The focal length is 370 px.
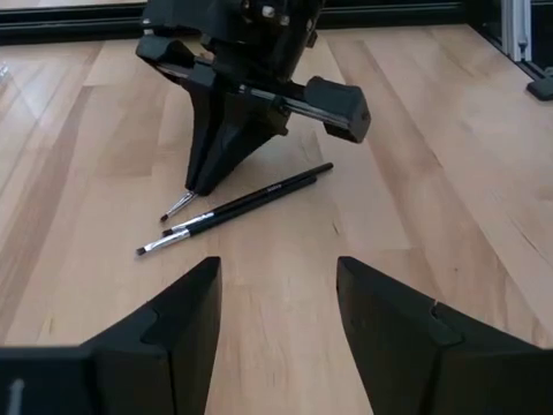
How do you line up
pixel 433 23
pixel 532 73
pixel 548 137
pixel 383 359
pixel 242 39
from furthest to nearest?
1. pixel 433 23
2. pixel 532 73
3. pixel 548 137
4. pixel 242 39
5. pixel 383 359

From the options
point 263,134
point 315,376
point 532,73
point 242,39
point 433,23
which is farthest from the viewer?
point 433,23

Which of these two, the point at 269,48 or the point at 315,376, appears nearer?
the point at 315,376

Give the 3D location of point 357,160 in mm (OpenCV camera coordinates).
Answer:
(66, -38, 312)

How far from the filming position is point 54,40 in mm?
457

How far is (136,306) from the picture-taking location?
21.4cm

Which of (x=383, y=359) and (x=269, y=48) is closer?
(x=383, y=359)

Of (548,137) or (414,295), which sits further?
(548,137)

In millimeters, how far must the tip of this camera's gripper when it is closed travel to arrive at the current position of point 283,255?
134

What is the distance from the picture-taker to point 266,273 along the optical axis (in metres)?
0.234

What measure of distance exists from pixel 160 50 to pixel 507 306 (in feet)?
0.960

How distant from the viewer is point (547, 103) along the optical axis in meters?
0.381

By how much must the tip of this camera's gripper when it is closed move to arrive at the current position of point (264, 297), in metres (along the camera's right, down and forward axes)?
(-0.009, 0.034, 0.113)

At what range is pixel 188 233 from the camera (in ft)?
0.820

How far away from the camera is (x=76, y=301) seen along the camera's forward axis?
214 mm

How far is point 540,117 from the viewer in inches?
14.30

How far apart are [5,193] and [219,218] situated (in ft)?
0.568

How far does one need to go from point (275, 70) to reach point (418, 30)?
1.093 feet

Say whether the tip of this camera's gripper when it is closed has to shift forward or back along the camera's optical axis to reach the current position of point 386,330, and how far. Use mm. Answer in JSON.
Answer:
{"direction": "back", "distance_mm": 33}

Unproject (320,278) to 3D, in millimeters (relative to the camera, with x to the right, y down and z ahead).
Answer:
(27, 44, 233)

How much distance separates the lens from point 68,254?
237mm

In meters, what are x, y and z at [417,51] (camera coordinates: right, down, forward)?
(0.167, -0.186, 0.457)

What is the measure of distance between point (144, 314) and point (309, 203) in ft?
0.705

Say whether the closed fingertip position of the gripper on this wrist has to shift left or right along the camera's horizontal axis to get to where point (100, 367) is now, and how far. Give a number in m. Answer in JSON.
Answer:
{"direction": "left", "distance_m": 0.019}

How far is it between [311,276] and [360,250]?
39 mm

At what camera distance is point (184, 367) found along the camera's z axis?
0.217 feet

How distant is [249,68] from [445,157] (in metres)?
0.179
